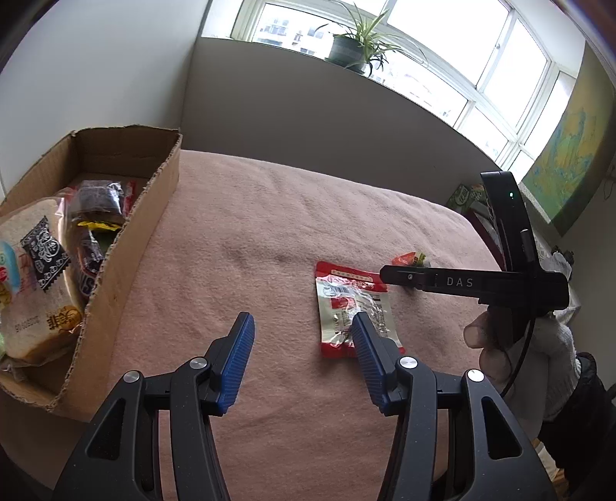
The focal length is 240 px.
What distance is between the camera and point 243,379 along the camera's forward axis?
14.0 centimetres

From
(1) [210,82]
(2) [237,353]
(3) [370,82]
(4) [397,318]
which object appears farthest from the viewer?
(3) [370,82]

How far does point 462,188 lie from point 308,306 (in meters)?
0.989

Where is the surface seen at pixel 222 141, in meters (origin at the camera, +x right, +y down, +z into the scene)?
(-0.257, -0.363, 0.654)

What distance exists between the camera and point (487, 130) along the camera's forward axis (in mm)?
1292

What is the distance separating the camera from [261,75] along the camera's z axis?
1.686ft

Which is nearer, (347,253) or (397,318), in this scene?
(397,318)

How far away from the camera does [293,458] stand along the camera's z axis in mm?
112

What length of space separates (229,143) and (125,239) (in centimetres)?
65.9

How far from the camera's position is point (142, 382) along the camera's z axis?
2.43 inches

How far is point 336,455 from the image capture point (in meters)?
0.119

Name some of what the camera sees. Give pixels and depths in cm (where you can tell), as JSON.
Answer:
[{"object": "red-and-white snack pouch", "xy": [349, 305], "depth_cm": 19.6}, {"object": "potted plant", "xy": [356, 46]}, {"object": "pink blanket", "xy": [250, 239], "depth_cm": 21.8}, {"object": "open cardboard box", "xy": [116, 266], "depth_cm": 10.8}]

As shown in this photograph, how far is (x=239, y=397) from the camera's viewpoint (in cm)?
13.1

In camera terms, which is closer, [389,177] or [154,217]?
[154,217]

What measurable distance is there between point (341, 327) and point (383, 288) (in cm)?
7.6

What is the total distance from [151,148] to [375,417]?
330 millimetres

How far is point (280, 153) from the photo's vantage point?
709mm

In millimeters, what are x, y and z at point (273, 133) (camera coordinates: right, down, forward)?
(-92, -380, 658)
